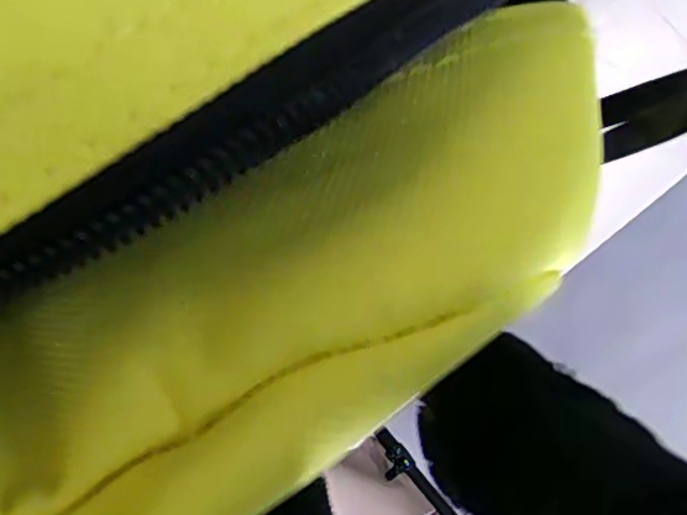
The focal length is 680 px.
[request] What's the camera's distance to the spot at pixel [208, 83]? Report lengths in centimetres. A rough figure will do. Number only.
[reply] 6
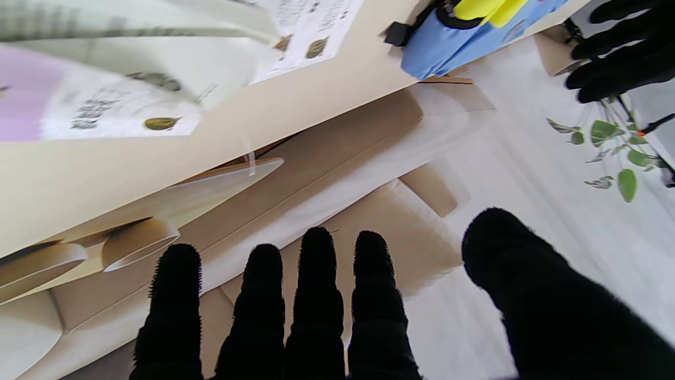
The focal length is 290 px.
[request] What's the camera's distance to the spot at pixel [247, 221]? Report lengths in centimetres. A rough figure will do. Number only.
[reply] 55
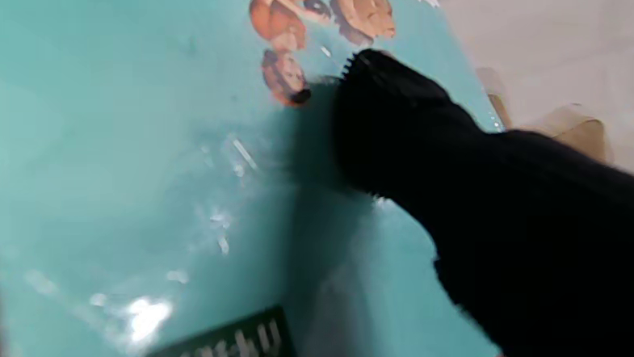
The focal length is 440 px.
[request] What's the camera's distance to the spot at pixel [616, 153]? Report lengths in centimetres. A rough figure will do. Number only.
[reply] 51
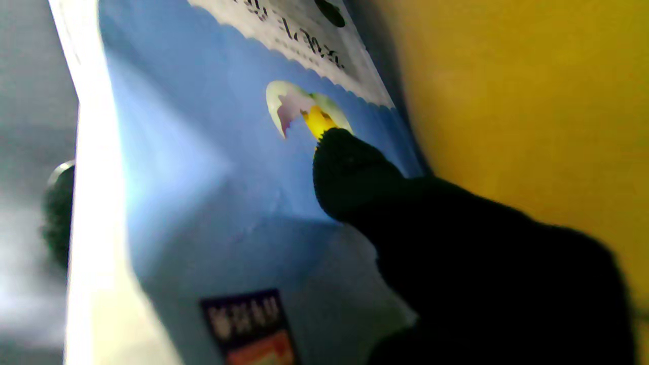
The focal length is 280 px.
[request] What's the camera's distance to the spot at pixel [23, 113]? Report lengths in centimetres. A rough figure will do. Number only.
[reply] 12
